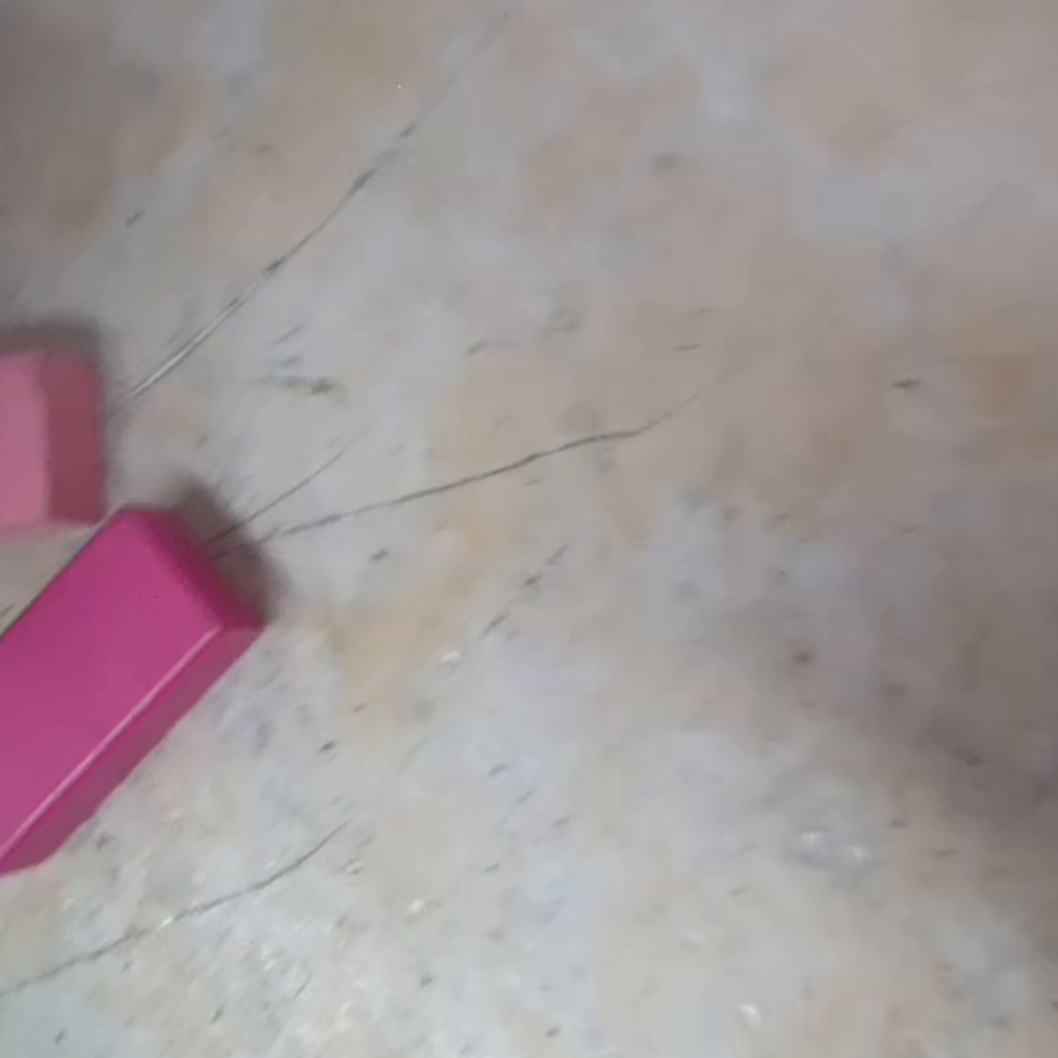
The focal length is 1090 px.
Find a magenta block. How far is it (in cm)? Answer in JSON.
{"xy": [131, 633], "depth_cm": 19.1}
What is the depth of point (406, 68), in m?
0.21
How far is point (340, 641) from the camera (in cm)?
20.1
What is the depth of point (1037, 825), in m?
0.18
